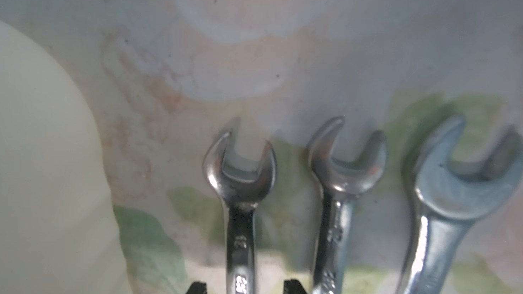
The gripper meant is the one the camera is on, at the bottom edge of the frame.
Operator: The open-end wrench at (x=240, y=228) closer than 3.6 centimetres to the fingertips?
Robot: yes
